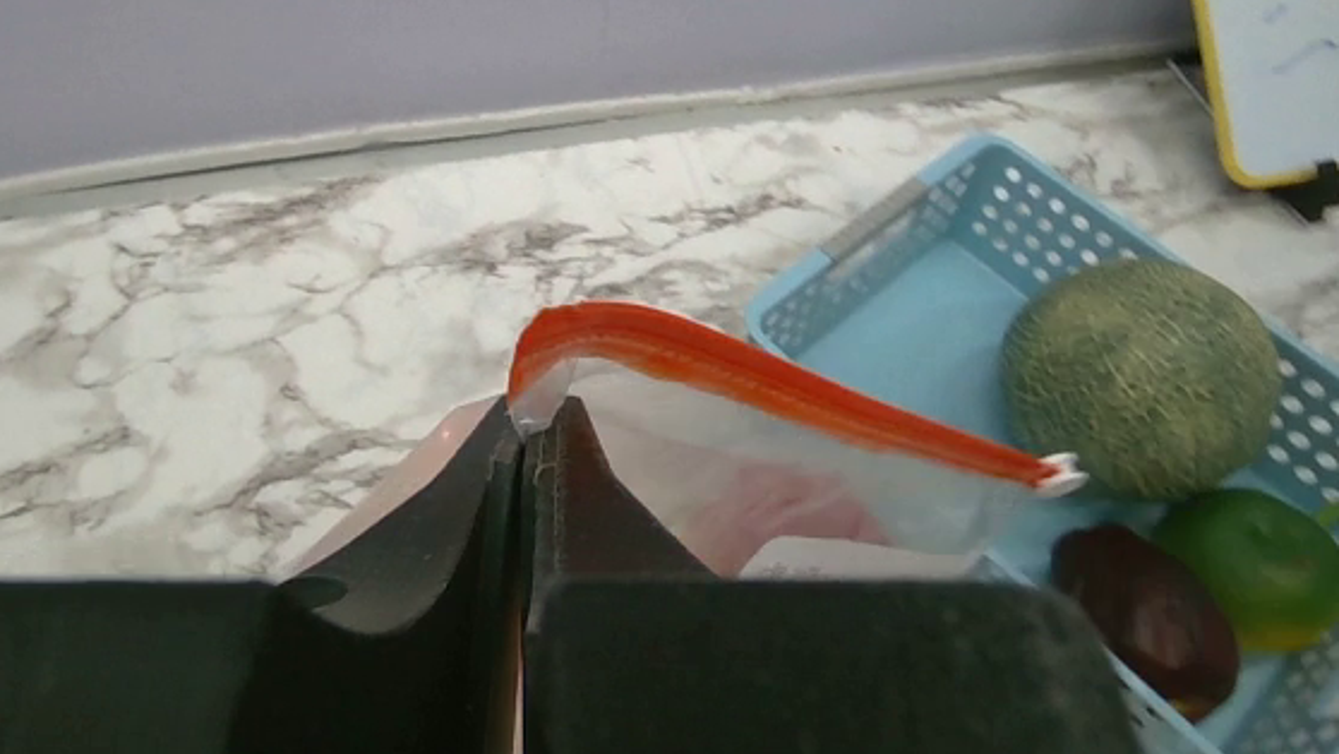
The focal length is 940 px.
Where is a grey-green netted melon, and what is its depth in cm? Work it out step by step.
Pixel: (1138, 368)
Opposite edges: (1093, 473), (1194, 271)
Apparent span = sqrt((1194 - 1093)**2 + (473 - 271)**2) = 226 px
True span ~ 10.4 cm
Distance = focal length * true span / apparent span = 940 * 10.4 / 226 = 43.3 cm
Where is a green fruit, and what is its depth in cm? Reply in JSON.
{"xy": [1261, 555], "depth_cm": 41.7}
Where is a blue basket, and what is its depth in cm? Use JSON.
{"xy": [898, 310], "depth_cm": 55.7}
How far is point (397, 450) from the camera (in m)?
0.50
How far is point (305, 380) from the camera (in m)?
0.52
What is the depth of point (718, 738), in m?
0.03
